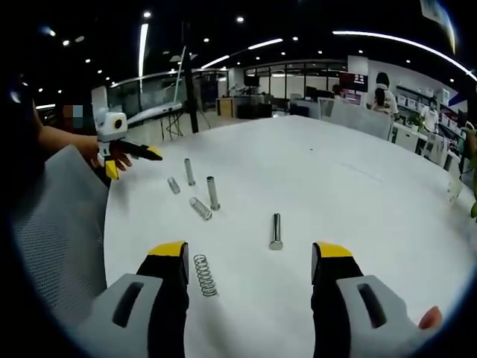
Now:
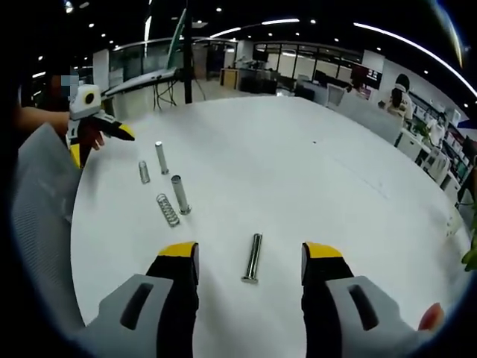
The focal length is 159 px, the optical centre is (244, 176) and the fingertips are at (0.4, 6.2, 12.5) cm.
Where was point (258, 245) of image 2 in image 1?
[277, 221]
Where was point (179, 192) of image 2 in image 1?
[212, 191]
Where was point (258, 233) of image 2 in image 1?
[277, 213]
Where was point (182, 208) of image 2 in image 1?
[214, 205]
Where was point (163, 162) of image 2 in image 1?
[190, 175]
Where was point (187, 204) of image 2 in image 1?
[217, 203]
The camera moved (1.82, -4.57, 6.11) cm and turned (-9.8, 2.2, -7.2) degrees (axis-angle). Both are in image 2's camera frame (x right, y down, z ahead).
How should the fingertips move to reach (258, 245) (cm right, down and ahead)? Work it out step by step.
In image 1: (277, 221)
Lens distortion: small
Without the rotation = (277, 221) rotated by (9.8, -2.2, 7.2) degrees = (266, 196)
Disparity in y = 196 - 245 = -49 px
Pixels from centre = 196 - 176 = 20 px
Depth = (focal length * move down - pixels from centre * move ahead) / disparity = (159 * (-4.57) - 20 * 6.11) / (-49) = (-726.63 - 122.2) / (-49) = -848.83 / (-49) = 17.3 cm
Right of the camera ≈ 1.6 cm
Down from the camera ≈ 8.0 cm
Offset = (right, down, depth) - fingertips = (1.6, 8.0, 17.3) - (0.4, 6.2, 12.5) = (1.2, 1.8, 4.8) cm
Would the fingertips close on that exact spot? no
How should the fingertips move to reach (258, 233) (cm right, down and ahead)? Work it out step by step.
In image 1: (277, 213)
Lens distortion: small
Without the rotation = (277, 213) rotated by (9.8, -2.2, 7.2) degrees = (267, 188)
Disparity in y = 188 - 233 = -45 px
Pixels from centre = 188 - 176 = 12 px
Depth = (focal length * move down - pixels from centre * move ahead) / disparity = (159 * (-4.57) - 12 * 6.11) / (-45) = (-726.63 - 73.32) / (-45) = -799.95 / (-45) = 17.8 cm
Right of the camera ≈ 1.7 cm
Down from the camera ≈ 6.7 cm
Offset = (right, down, depth) - fingertips = (1.7, 6.7, 17.8) - (0.4, 6.2, 12.5) = (1.3, 0.5, 5.3) cm
Would the fingertips close on that exact spot? no
